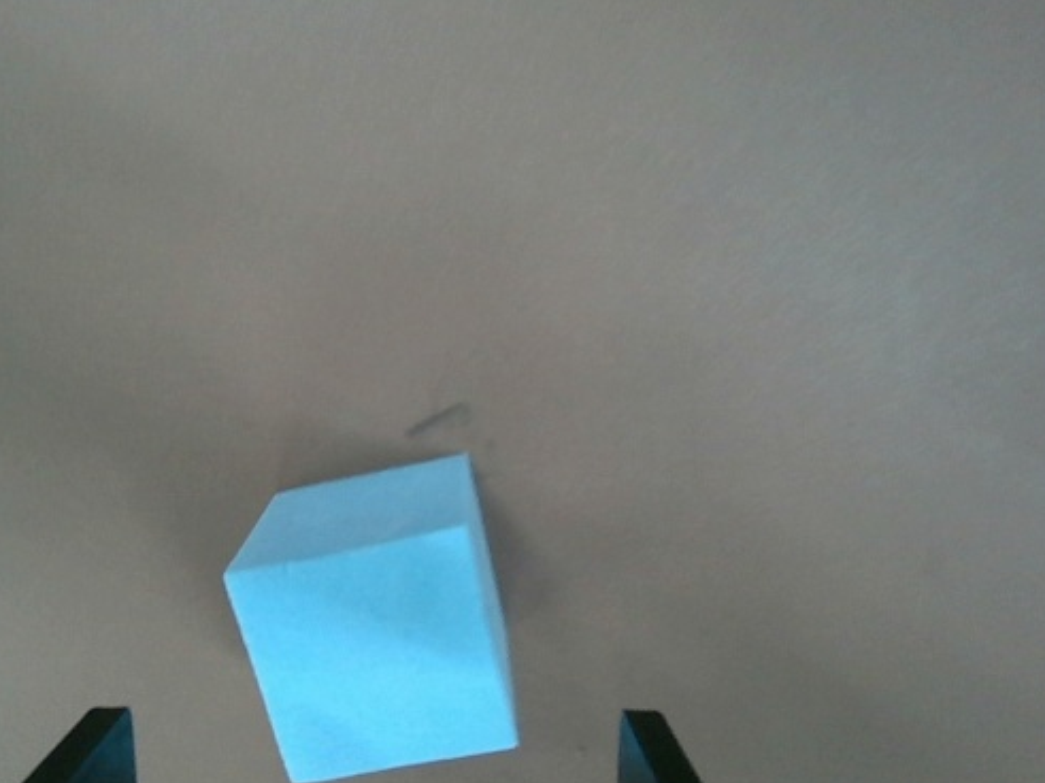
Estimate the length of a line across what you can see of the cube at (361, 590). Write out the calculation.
Physical span ≈ 7.8 cm
Edges: (339, 482), (398, 765)
Span in the image = √((398 - 339)² + (765 - 482)²) = 289 px
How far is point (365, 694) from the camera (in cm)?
19.5
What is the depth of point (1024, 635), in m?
0.25
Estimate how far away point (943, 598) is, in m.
0.25
